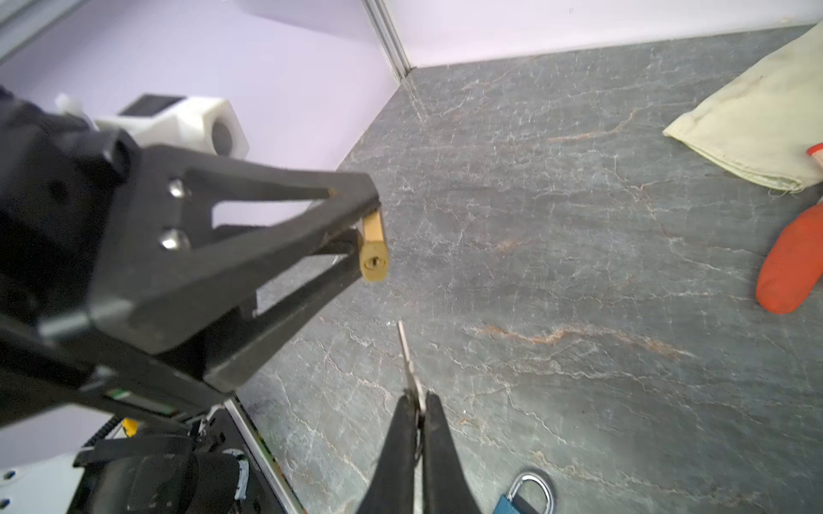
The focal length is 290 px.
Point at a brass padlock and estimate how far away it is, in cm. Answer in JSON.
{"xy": [373, 254], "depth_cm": 10.9}
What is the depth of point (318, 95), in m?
0.607
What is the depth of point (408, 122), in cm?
58.9
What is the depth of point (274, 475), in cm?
33.0
